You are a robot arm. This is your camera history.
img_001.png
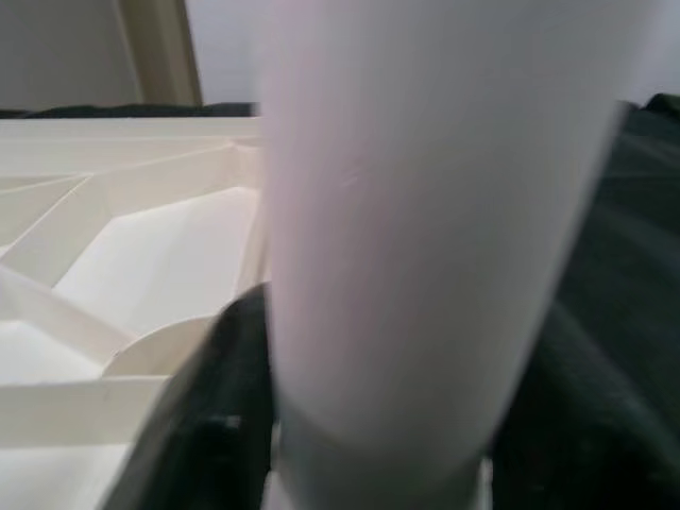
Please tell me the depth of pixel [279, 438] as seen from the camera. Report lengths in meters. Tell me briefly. That's 0.066 m.
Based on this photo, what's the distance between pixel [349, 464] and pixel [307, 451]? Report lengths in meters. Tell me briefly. approx 0.007 m
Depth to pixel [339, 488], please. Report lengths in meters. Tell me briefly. That's 0.063 m.
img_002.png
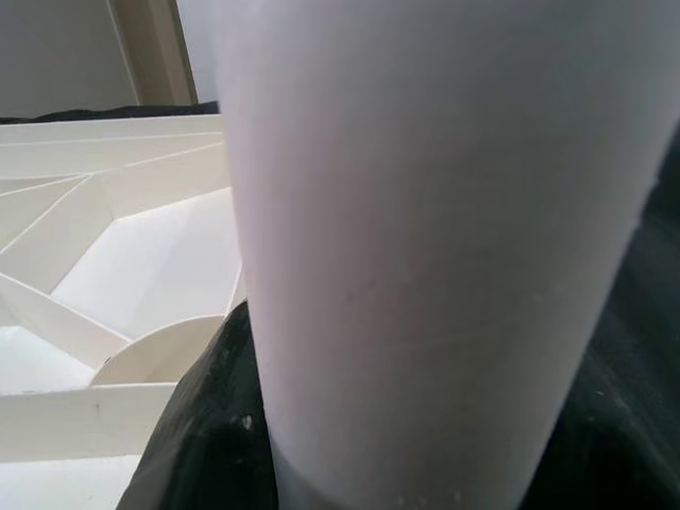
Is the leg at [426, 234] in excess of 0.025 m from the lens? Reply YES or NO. YES
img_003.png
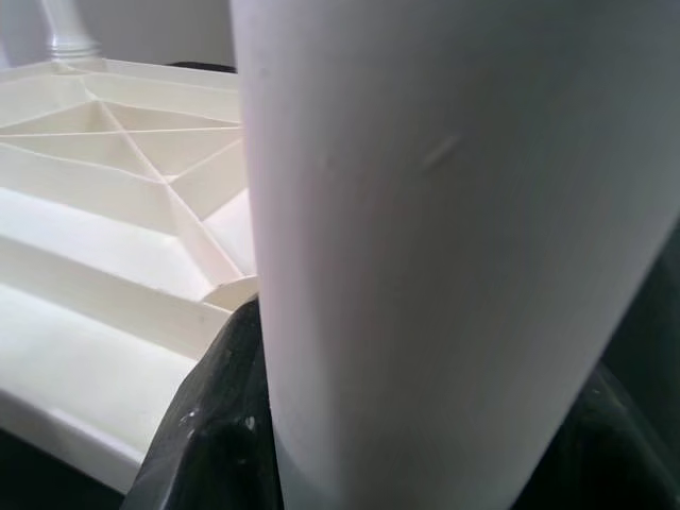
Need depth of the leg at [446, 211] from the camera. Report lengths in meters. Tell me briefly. It's roughly 0.047 m from the lens.
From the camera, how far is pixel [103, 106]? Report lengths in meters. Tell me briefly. Depth: 0.338 m.
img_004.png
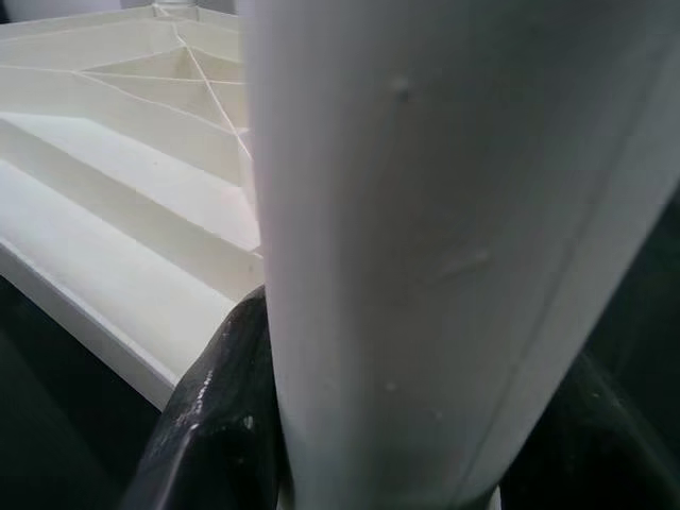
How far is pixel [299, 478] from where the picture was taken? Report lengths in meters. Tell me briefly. It's 0.063 m away.
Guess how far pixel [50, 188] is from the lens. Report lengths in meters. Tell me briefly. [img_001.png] About 0.270 m.
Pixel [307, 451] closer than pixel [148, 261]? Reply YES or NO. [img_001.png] YES
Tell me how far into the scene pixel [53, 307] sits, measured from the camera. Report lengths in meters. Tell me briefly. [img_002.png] Estimated at 0.182 m.
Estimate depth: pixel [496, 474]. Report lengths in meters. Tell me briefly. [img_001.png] I'd say 0.063 m.
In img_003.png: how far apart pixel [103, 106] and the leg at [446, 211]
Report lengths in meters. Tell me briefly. roughly 0.371 m
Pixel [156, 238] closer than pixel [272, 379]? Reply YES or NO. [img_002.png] NO
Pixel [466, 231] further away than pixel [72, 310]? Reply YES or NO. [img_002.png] NO
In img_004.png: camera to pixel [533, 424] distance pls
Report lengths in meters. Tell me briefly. That's 0.058 m.
